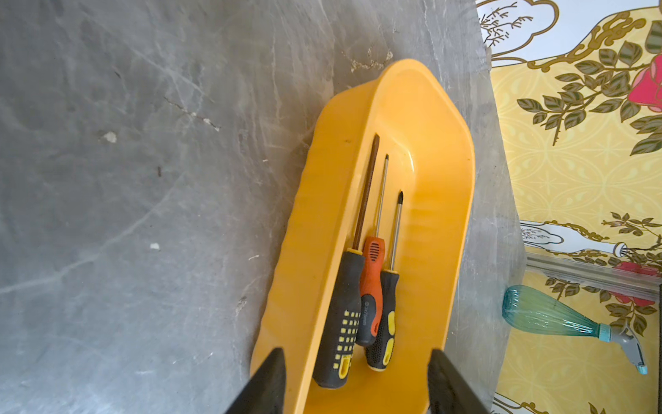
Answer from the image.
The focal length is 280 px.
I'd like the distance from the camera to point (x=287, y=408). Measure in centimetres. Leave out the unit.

14.5

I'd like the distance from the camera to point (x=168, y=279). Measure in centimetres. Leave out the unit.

15.4

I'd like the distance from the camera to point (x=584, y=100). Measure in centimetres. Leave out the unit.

42.7

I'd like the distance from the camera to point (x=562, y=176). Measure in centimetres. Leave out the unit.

55.4

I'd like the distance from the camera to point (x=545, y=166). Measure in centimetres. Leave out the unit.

55.8

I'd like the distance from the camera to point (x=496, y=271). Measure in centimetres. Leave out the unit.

57.0

